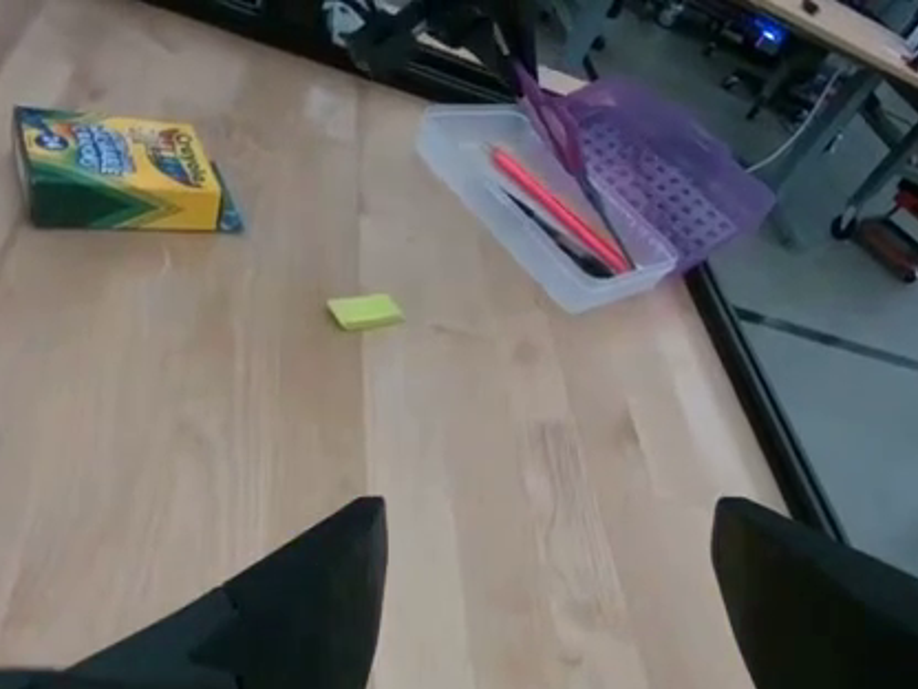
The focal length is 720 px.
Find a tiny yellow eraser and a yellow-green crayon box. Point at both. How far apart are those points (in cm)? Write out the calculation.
Tiny yellow eraser: at (360, 312), depth: about 43.7 cm
Yellow-green crayon box: at (115, 168), depth: about 39.2 cm
Offset in the image plane: about 14.8 cm
Depth offset = 43.7 - 39.2 = 4.5 cm
Straight-line distance = sqrt(offset in the image plane^2 + depth offset^2) = sqrt(14.8^2 + 4.5^2) = 15.5 cm
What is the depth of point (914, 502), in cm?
212.5
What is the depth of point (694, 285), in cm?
63.0
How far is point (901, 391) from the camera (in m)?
2.554
